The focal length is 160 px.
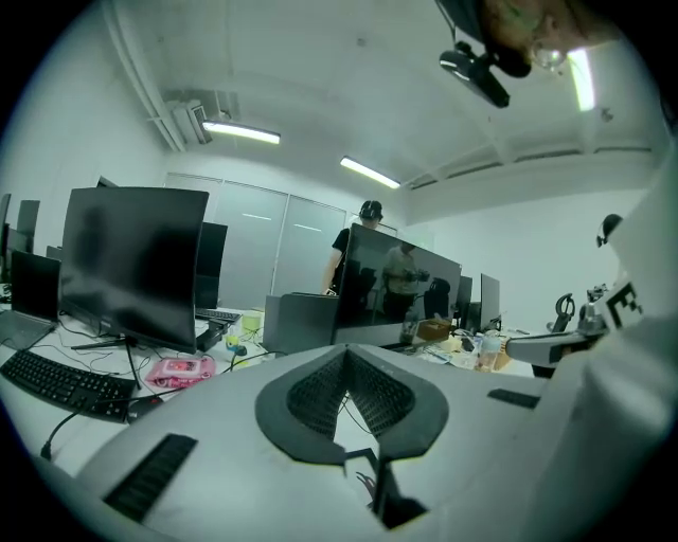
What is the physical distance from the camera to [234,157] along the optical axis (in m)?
2.363

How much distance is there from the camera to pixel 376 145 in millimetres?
2683

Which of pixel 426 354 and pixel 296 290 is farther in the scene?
pixel 296 290

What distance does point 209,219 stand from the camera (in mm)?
2287

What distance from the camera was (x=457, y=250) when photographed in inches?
106.33

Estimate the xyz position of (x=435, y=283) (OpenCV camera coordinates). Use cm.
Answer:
(35.8, 5.5, 55.4)

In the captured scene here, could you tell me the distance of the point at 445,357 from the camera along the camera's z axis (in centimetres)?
63.7

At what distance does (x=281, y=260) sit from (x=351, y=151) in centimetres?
272.0

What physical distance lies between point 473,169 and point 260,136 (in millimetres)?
4022

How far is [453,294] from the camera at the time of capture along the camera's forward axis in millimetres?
631

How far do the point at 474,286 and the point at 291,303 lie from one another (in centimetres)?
309.5

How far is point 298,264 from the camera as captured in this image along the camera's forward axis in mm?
2948

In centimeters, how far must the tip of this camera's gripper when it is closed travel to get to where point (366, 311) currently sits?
31.9

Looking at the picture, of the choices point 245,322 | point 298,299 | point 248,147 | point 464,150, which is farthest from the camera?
point 248,147

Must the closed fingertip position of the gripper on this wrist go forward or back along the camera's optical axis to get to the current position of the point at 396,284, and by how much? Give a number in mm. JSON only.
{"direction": "forward", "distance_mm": 350}

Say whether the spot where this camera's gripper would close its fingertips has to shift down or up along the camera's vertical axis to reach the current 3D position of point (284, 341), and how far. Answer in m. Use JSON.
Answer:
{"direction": "down", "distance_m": 0.178}

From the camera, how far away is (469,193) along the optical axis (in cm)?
256.6

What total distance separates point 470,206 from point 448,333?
3.179 metres

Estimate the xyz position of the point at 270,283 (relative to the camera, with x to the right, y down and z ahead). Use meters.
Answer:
(-1.282, 0.265, 2.766)

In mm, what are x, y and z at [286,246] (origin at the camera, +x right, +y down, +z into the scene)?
(-1009, -417, 2853)

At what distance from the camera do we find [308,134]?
264.9 centimetres

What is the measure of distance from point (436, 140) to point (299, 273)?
11.700ft

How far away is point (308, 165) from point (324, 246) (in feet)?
5.639

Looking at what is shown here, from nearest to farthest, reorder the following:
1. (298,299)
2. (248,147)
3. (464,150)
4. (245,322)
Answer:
(298,299), (245,322), (464,150), (248,147)

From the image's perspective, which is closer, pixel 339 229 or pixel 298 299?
pixel 298 299

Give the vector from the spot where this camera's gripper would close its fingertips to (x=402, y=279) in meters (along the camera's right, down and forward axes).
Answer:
(0.176, -0.019, 0.358)

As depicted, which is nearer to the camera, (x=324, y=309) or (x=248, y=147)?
(x=324, y=309)
